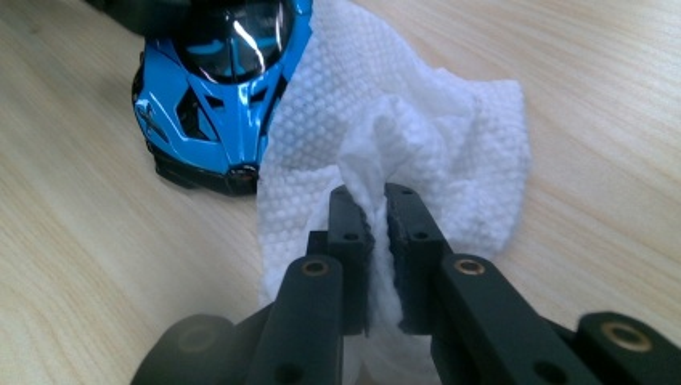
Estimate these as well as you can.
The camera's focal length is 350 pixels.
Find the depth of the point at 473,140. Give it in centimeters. The depth is 10.4cm.
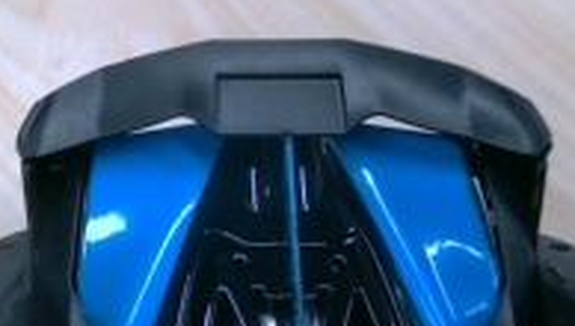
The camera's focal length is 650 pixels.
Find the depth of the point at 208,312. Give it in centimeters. The depth is 7.1cm.
